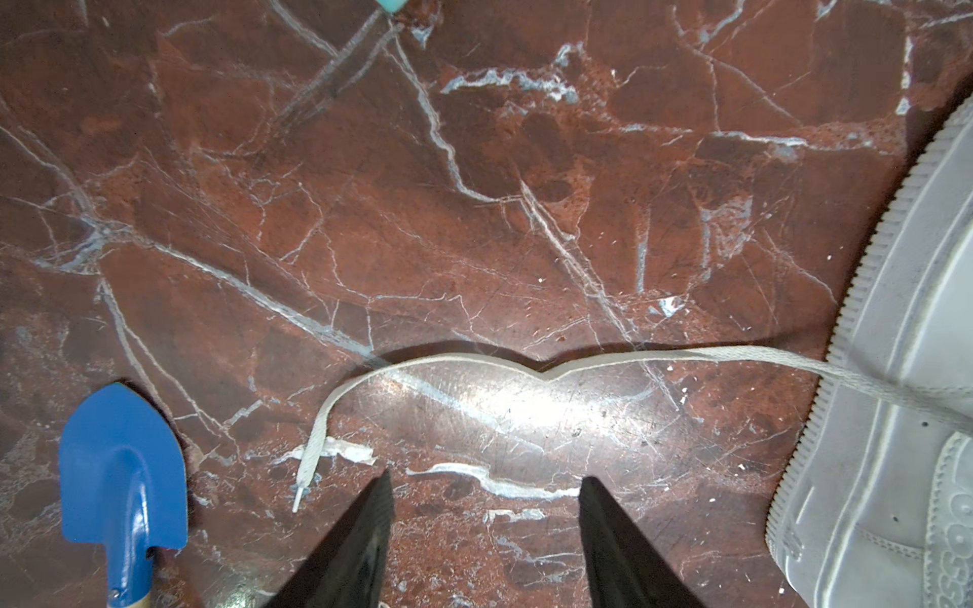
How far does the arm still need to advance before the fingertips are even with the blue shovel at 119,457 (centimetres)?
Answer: Roughly 6.7 centimetres
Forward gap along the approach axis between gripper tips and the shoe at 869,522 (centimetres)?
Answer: Roughly 3.5 centimetres
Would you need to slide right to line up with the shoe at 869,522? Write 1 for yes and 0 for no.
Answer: 1
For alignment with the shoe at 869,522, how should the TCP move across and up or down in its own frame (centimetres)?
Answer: 18.0 centimetres to the right, then 6.8 centimetres down
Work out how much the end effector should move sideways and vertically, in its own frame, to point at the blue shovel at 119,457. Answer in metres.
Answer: 0.190 metres to the left, then 0.060 metres down
